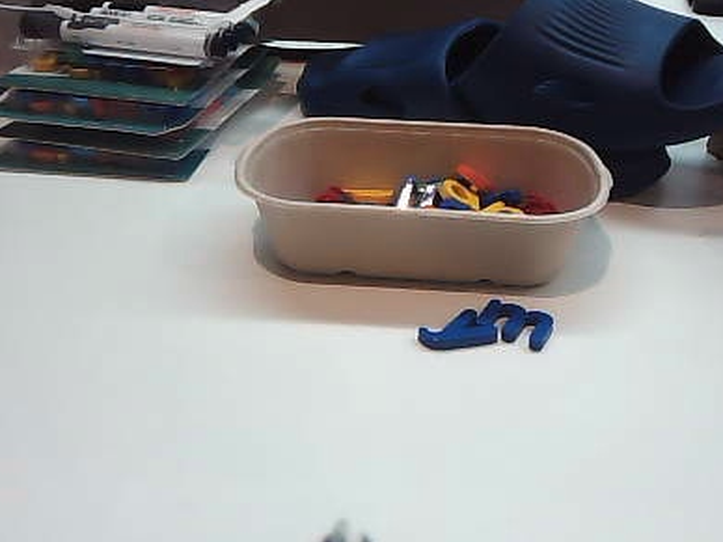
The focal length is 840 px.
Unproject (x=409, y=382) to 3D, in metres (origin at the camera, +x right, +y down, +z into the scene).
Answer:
(0.020, 0.048, 0.365)

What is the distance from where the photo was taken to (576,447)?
0.330 m

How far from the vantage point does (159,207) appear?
1.654ft

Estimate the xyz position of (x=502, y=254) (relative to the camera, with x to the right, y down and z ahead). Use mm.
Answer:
(68, -8, 406)

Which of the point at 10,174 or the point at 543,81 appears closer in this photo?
the point at 543,81

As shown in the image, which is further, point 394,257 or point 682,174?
point 682,174

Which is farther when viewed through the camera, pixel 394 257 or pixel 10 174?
pixel 10 174

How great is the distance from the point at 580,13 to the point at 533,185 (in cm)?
10.7

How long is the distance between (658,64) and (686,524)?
0.888ft

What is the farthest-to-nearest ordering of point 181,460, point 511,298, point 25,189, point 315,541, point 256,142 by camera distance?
point 25,189 → point 256,142 → point 511,298 → point 181,460 → point 315,541

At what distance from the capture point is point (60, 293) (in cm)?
42.7

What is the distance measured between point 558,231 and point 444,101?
6.53 inches

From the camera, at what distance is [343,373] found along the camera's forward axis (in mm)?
370

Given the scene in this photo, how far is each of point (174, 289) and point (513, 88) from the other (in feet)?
0.754

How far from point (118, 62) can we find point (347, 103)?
0.490 feet

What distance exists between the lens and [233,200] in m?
0.511

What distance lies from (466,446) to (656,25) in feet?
0.966

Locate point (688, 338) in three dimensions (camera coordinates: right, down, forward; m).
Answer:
(0.153, 0.032, 0.389)

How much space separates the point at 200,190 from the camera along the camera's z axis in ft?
1.717

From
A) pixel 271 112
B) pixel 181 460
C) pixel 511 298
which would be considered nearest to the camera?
pixel 181 460

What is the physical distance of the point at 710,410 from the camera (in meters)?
0.346

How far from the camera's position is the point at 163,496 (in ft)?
1.025

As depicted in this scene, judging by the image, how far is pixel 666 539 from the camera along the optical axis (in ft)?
0.954
